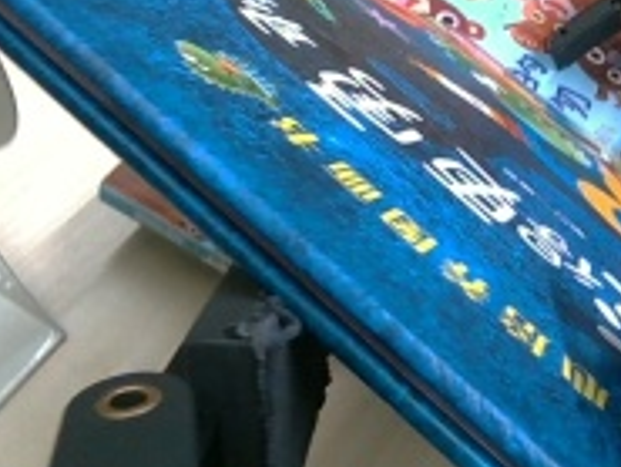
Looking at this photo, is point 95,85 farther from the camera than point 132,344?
no
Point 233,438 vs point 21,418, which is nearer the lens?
point 233,438
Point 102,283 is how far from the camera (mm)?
293
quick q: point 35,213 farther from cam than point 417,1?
no
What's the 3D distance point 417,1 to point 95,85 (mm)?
303
